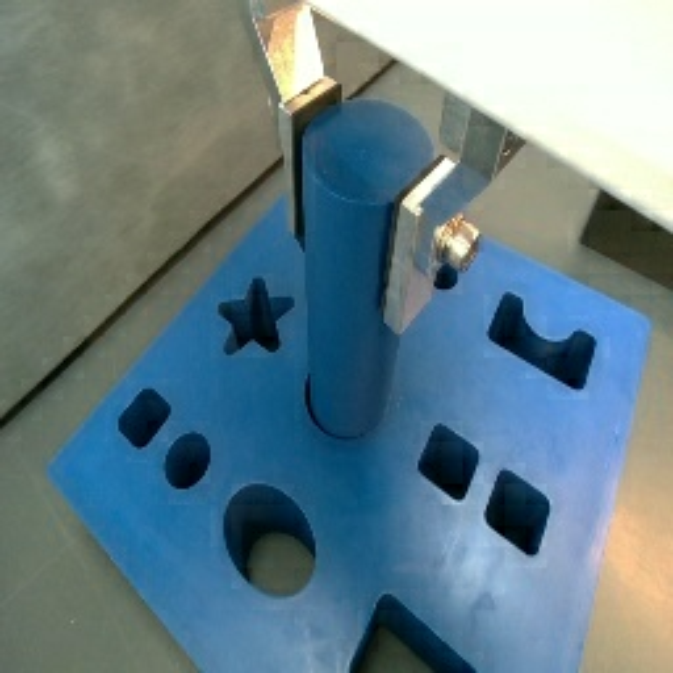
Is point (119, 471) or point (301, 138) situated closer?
point (301, 138)

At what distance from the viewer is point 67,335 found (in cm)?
27.9

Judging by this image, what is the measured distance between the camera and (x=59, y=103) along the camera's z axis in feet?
0.911

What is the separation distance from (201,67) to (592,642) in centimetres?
38.4

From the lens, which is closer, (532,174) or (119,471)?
(119,471)

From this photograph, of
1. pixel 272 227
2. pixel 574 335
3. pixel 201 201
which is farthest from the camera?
pixel 201 201

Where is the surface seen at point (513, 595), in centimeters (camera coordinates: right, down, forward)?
(7.3, 7.6, 16.1)

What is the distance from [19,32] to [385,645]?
1.159 ft

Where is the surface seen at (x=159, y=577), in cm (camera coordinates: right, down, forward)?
(-7.1, 7.5, 17.2)

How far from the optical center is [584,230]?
1.054 feet

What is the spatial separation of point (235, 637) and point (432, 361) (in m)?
0.132

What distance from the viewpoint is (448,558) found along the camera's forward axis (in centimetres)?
16.9

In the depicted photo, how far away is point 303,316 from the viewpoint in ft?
0.771

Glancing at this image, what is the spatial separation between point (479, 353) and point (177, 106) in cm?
26.7

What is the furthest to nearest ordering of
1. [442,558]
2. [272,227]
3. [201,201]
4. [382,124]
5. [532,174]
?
[532,174], [201,201], [272,227], [442,558], [382,124]

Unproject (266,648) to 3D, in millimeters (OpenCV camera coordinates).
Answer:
(-24, 89, 158)

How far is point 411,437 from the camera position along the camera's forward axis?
19.6 cm

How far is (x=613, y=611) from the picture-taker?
0.198 metres

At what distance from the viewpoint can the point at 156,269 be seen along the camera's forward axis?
12.38 inches

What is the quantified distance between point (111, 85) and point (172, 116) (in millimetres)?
43

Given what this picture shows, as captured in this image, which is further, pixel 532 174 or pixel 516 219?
pixel 532 174

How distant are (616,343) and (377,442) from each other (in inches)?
5.26

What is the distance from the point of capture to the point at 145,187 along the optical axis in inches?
12.15
